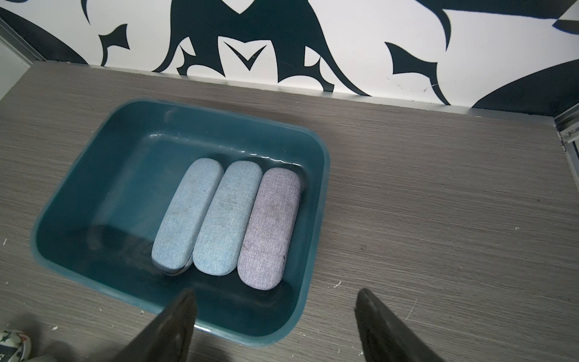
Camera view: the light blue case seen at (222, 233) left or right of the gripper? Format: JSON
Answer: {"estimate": "left"}
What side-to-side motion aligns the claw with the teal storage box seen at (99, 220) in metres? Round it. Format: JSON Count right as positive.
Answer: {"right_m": -0.28}
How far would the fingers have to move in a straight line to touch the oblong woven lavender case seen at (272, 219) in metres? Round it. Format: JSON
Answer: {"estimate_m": 0.17}
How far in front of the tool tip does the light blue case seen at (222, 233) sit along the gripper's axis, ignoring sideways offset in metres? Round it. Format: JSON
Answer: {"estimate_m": 0.14}
